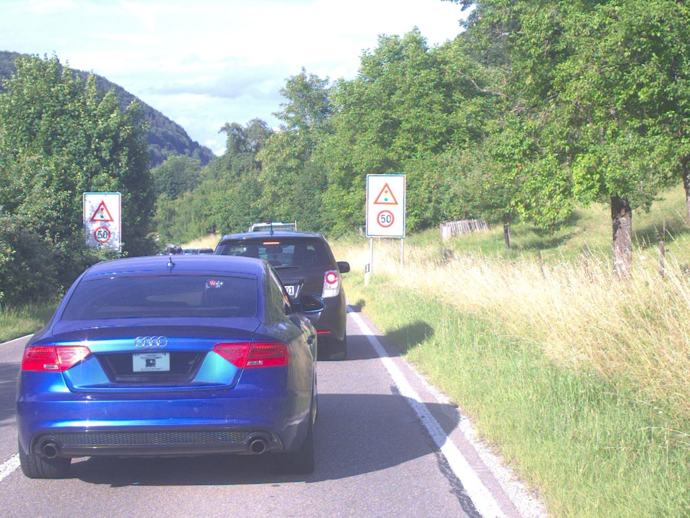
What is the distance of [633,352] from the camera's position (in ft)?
45.1

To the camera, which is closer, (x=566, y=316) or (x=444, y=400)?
(x=444, y=400)

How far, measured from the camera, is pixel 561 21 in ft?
83.3

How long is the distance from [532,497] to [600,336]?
5640 mm

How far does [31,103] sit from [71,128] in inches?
73.3

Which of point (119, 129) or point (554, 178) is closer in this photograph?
point (554, 178)

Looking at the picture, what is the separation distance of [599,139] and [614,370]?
1422 cm

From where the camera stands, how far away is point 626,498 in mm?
8232

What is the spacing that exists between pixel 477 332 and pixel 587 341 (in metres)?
6.35

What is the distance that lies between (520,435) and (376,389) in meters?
4.34

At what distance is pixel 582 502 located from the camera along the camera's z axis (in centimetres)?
820

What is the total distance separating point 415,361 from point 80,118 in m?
40.0

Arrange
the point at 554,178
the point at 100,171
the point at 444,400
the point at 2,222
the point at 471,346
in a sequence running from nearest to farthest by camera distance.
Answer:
the point at 444,400, the point at 471,346, the point at 554,178, the point at 2,222, the point at 100,171

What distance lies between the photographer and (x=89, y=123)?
56122 mm

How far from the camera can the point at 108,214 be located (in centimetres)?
5123

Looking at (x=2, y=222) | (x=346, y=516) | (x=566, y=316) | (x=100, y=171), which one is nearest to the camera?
(x=346, y=516)

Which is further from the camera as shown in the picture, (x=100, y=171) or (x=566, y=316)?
(x=100, y=171)

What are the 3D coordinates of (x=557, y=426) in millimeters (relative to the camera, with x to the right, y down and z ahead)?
(1539, 1210, 10953)

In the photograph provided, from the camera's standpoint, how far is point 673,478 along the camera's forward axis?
869cm

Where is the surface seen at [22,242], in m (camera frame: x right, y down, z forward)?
(-9.45, -0.48, 44.21)

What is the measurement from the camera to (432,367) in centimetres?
1745

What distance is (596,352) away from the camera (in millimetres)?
13968

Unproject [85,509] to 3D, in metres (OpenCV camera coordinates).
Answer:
(-1.47, 1.40, 8.52)
